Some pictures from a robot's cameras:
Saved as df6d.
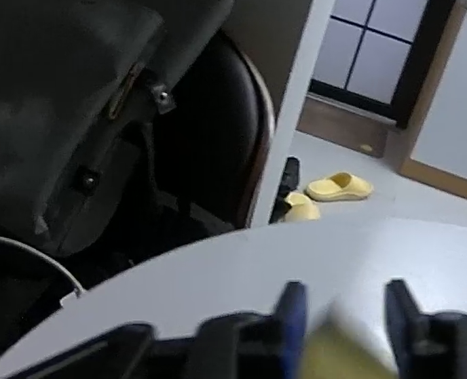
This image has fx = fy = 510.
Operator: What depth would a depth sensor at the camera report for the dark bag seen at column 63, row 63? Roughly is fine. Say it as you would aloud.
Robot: fifty centimetres
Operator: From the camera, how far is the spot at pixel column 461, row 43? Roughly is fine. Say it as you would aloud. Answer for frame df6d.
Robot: one hundred sixty-seven centimetres
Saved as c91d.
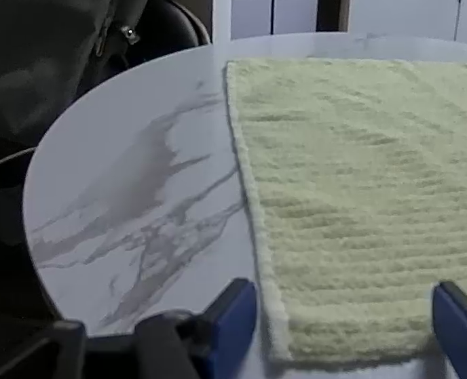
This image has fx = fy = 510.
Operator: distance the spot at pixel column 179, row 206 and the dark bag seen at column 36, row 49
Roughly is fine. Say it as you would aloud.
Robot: fifty-eight centimetres
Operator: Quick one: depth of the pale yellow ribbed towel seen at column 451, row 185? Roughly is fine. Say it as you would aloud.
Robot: twenty-four centimetres
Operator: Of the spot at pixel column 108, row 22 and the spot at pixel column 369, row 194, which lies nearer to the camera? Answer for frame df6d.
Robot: the spot at pixel column 108, row 22
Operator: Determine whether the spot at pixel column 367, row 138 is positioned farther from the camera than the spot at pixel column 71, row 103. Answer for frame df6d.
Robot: yes
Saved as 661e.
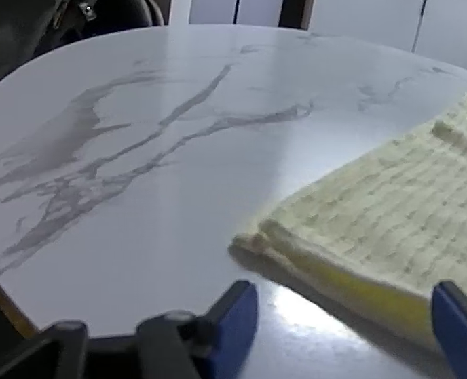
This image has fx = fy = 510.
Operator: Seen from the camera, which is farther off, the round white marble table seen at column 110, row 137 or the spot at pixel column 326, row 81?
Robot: the spot at pixel column 326, row 81
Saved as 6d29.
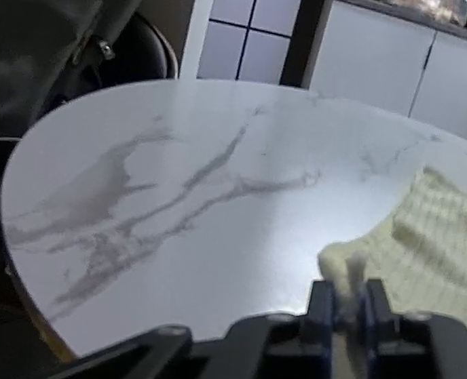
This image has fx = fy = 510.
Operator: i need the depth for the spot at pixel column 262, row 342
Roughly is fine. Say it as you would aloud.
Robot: ten centimetres
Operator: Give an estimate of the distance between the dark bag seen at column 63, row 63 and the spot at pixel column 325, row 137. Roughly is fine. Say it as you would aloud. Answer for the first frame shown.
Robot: one hundred seventy-nine centimetres
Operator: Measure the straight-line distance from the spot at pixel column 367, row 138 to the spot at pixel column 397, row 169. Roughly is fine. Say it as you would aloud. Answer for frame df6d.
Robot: twenty-seven centimetres
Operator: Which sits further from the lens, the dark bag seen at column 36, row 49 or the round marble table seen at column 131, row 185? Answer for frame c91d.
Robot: the dark bag
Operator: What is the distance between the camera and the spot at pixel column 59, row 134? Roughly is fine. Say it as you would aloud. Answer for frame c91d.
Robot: thirty-two centimetres
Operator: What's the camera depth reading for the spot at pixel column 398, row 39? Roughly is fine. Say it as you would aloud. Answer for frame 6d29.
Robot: two hundred seven centimetres
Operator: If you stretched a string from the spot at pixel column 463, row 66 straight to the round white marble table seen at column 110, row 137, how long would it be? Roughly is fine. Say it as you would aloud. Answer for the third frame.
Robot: two hundred twenty-one centimetres
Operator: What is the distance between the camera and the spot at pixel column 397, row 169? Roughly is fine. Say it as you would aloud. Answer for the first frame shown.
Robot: two hundred four centimetres
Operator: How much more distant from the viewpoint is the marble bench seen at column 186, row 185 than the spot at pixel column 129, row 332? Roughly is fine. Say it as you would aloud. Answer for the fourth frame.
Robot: thirteen centimetres
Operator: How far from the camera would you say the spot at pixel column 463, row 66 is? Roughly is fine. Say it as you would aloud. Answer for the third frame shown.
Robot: two hundred eleven centimetres
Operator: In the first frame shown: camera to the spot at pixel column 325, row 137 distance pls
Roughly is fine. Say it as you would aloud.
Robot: two hundred nineteen centimetres
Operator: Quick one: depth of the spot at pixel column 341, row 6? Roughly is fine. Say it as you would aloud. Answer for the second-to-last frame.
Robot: two hundred five centimetres
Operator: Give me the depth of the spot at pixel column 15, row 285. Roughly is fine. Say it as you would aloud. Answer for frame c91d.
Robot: sixty centimetres
